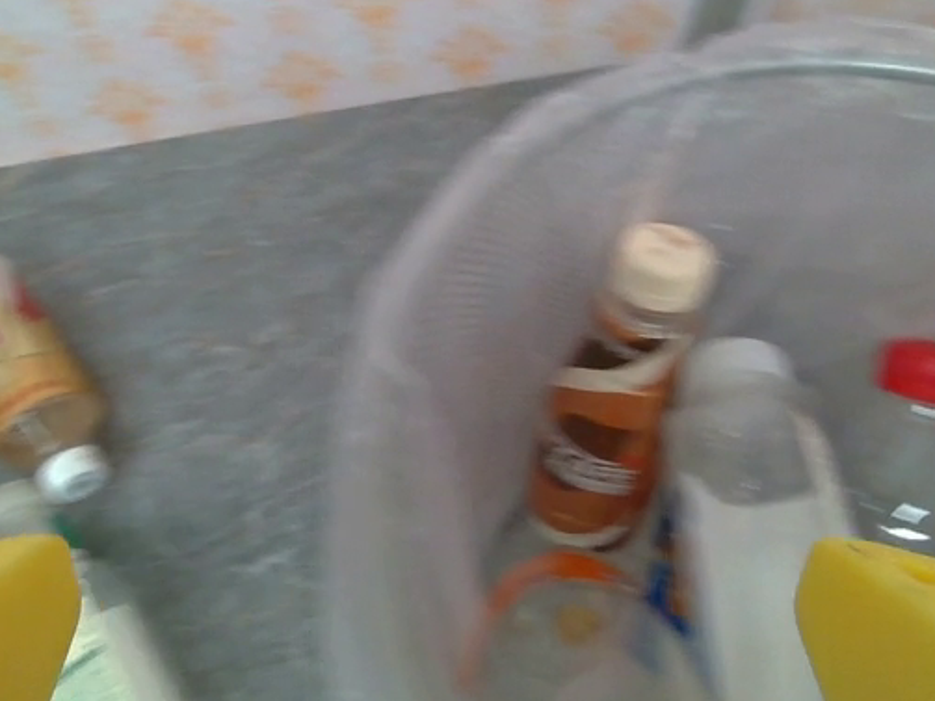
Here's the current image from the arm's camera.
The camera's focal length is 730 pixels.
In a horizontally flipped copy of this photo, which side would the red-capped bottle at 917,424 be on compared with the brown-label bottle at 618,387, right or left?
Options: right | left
left
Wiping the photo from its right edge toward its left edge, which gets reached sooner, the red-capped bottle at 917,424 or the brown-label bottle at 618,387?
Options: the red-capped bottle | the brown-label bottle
the red-capped bottle
